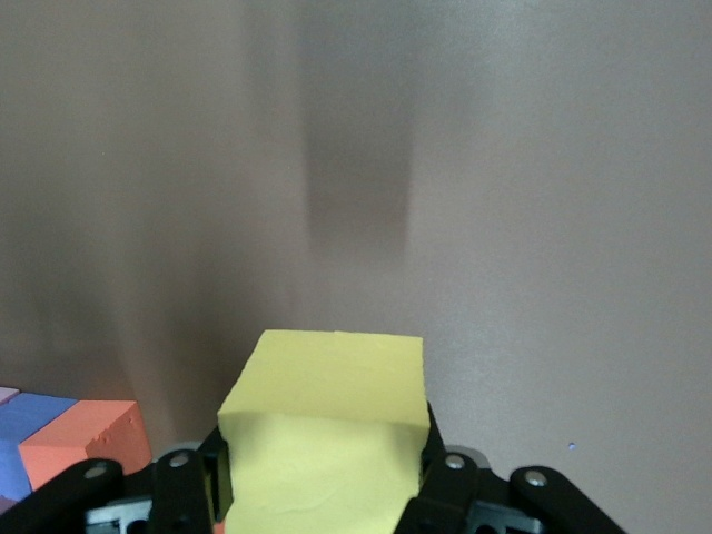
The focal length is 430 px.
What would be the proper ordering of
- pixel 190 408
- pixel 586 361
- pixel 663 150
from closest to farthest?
pixel 663 150 < pixel 586 361 < pixel 190 408

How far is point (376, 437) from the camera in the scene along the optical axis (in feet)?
0.400

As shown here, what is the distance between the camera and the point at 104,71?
0.297 m

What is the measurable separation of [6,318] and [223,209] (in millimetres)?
234

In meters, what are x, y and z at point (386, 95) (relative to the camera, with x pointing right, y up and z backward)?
(0.017, 0.111, -0.269)

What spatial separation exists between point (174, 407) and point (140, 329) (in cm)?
7.3

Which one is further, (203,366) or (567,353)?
(203,366)

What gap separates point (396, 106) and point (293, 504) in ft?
0.748

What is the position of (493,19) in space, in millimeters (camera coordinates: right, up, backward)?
(78, 146, -248)

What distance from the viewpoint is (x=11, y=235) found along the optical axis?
34.7 centimetres

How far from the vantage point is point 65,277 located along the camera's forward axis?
349 mm

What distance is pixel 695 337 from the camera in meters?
0.275

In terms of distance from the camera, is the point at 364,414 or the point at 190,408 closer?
the point at 364,414

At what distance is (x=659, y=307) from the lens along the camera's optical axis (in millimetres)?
274

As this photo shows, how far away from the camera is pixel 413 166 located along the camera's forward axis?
0.278 meters

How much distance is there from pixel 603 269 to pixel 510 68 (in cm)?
13.8

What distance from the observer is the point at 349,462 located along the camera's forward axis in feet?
0.408
